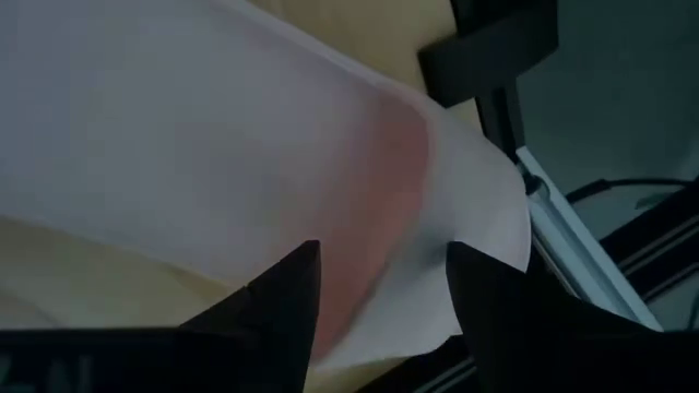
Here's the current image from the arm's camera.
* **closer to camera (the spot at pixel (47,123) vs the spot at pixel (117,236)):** The spot at pixel (47,123).
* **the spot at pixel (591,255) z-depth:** 181 mm.
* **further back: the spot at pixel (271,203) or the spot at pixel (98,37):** The spot at pixel (271,203).
